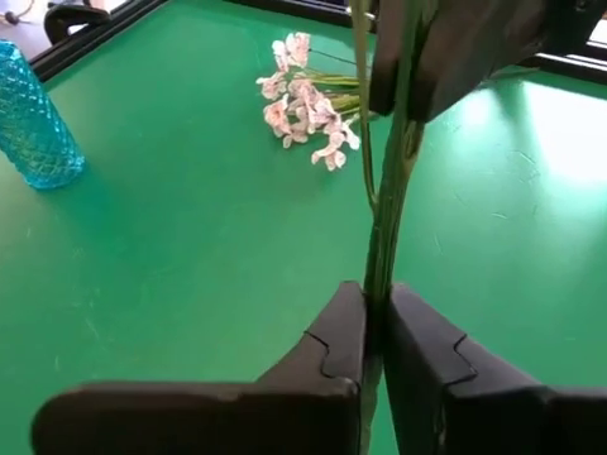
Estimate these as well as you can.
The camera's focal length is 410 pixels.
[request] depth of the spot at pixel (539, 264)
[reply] 323 mm
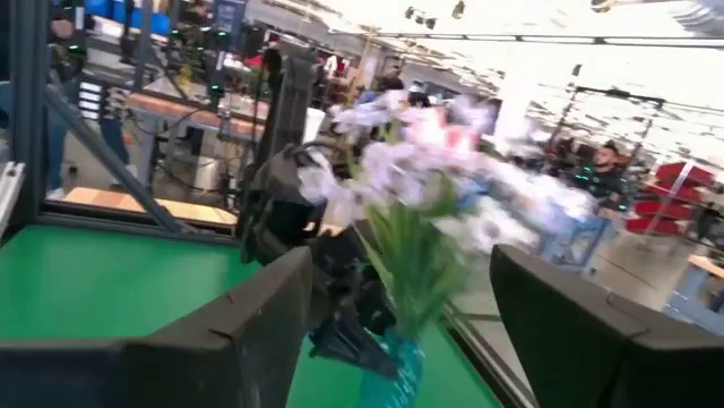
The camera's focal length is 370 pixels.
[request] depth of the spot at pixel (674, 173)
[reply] 3895 mm
